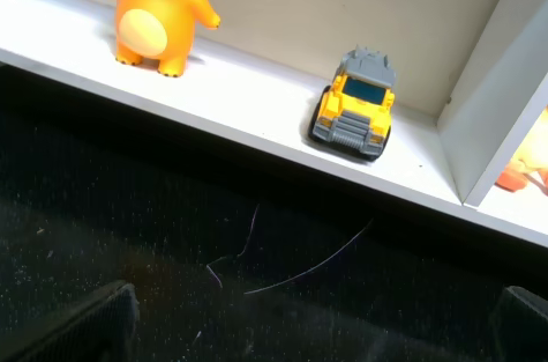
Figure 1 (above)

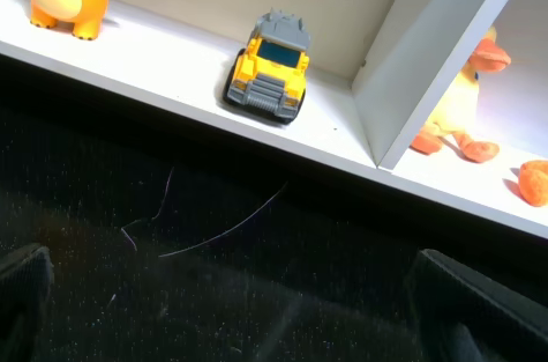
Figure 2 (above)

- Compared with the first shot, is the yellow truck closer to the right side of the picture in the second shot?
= no
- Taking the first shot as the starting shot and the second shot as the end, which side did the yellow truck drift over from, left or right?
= right
